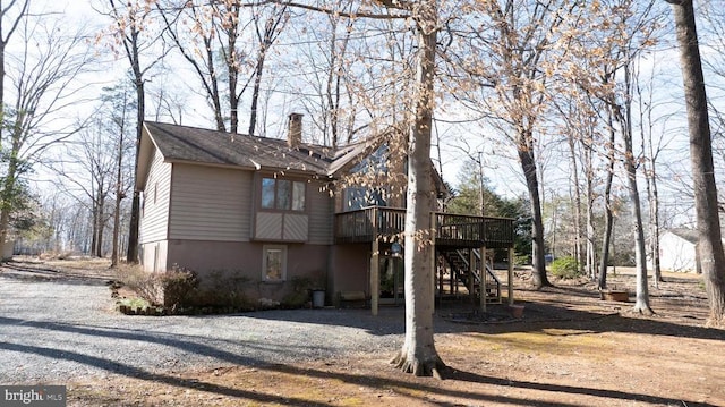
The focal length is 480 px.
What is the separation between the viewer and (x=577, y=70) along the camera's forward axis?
712 centimetres

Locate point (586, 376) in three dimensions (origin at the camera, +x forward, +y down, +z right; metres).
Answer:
(7.98, 2.87, 3.70)

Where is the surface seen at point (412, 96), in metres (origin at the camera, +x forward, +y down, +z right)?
(8.05, -1.78, 0.84)

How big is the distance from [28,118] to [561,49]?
34290 mm

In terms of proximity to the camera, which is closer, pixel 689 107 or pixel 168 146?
pixel 689 107

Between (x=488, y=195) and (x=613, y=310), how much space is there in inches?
747

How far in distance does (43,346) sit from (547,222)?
46.6 metres

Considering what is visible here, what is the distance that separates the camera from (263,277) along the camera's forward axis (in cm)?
1627

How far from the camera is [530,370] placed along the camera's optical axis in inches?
334

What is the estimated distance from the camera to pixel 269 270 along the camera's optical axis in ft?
54.2

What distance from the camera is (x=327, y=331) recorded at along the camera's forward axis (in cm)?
1155

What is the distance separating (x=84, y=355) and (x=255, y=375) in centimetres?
306

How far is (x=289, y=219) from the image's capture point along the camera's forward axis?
54.1 ft

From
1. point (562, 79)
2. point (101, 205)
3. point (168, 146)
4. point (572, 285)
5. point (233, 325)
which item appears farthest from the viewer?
point (101, 205)

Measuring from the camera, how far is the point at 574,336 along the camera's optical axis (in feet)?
40.5

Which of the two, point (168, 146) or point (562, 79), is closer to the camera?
point (562, 79)

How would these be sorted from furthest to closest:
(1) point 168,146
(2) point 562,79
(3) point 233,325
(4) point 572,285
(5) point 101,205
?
(5) point 101,205
(4) point 572,285
(1) point 168,146
(3) point 233,325
(2) point 562,79

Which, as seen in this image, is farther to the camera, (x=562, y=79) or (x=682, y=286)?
(x=682, y=286)

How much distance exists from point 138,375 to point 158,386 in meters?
0.63

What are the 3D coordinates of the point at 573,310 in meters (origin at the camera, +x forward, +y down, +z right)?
(17.02, 3.76, 7.45)

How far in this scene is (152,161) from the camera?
65.7 feet

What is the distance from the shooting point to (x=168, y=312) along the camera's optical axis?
13.2 meters

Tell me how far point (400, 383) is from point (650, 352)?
6.35m
